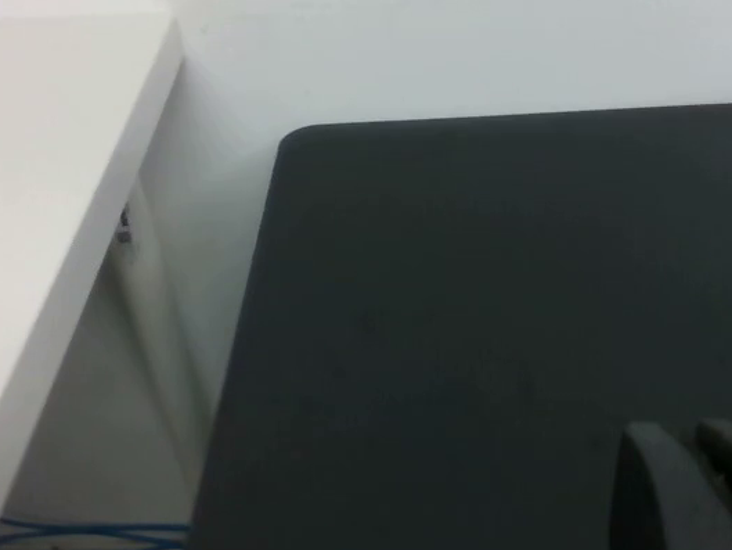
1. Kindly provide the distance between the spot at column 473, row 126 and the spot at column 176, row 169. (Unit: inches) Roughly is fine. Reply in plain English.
A string stretched from the spot at column 473, row 126 to the spot at column 176, row 169 would measure 9 inches.
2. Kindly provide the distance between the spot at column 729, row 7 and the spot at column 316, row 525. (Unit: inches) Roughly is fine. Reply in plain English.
A string stretched from the spot at column 729, row 7 to the spot at column 316, row 525 would measure 16 inches.
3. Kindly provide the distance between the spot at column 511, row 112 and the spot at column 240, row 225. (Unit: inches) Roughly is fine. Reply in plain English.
A string stretched from the spot at column 511, row 112 to the spot at column 240, row 225 would measure 9 inches.
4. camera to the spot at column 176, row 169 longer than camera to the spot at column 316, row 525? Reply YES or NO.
YES
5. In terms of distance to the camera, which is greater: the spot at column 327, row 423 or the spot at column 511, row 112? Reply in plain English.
Of the spot at column 327, row 423 and the spot at column 511, row 112, the one sitting further away is the spot at column 511, row 112.
